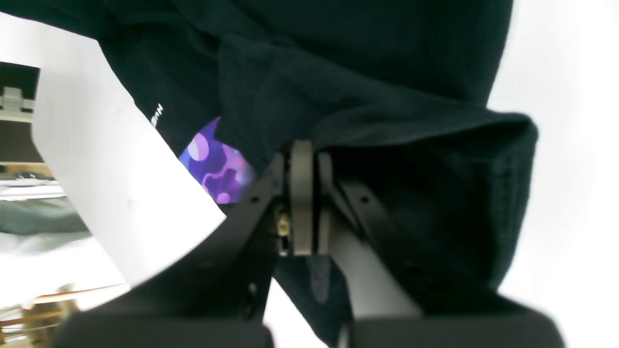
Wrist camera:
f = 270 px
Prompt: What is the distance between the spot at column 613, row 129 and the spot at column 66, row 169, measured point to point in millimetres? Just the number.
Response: 632

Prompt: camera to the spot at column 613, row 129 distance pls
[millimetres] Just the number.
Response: 109

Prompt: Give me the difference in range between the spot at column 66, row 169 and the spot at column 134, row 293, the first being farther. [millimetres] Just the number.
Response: 393

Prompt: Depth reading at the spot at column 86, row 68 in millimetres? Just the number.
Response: 397

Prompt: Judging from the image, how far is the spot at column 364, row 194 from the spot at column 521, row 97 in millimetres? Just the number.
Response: 102

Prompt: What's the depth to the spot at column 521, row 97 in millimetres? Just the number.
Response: 125

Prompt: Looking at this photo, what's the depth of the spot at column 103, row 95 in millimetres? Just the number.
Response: 366

